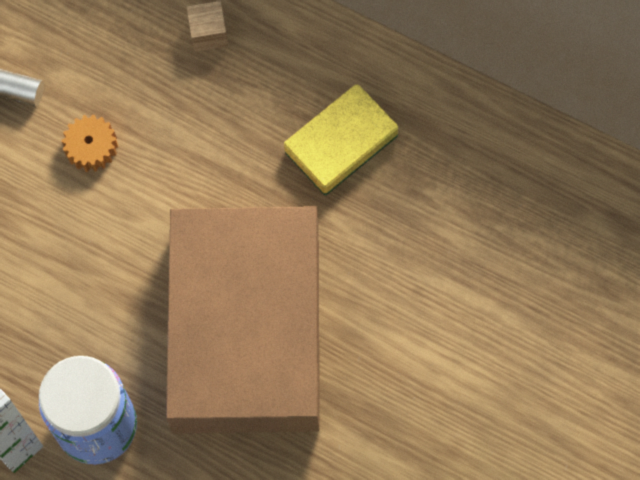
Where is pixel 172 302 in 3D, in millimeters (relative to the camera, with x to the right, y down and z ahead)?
(-138, 59, 1957)

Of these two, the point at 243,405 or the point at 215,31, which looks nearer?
the point at 243,405

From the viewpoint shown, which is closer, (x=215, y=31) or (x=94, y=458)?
(x=94, y=458)

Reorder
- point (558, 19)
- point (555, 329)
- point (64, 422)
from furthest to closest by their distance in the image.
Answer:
1. point (558, 19)
2. point (555, 329)
3. point (64, 422)

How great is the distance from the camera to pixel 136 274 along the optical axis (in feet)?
6.659

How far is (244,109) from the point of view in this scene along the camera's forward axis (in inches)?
81.94

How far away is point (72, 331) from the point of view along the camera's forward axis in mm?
2014

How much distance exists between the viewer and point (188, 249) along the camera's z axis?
197.3cm

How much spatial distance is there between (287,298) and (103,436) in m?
0.218

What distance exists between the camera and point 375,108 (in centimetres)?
205.0

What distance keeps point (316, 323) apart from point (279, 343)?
0.129ft

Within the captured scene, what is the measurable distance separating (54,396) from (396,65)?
0.497 m

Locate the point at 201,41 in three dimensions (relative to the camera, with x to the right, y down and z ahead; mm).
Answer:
(-118, -198, 2083)

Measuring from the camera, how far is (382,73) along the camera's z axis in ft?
6.852

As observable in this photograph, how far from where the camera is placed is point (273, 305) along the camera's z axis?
1.952 metres

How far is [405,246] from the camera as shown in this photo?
6.658 feet

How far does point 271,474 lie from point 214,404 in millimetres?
94
